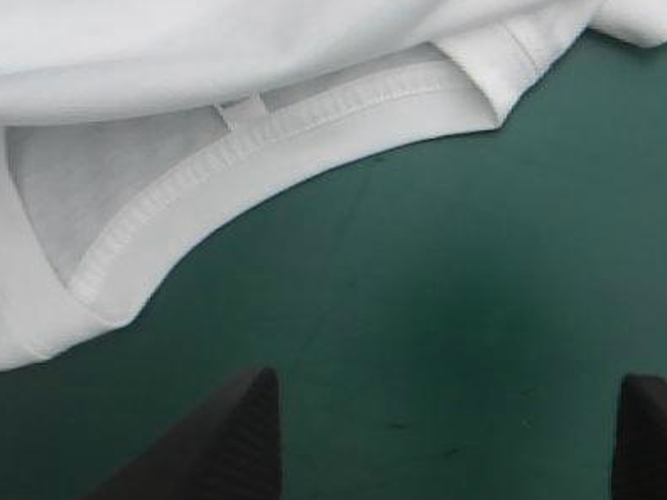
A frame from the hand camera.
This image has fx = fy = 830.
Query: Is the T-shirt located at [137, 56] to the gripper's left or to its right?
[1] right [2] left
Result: 2
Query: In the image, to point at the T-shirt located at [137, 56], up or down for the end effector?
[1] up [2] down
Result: 1
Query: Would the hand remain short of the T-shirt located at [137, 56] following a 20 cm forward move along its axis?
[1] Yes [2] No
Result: 2
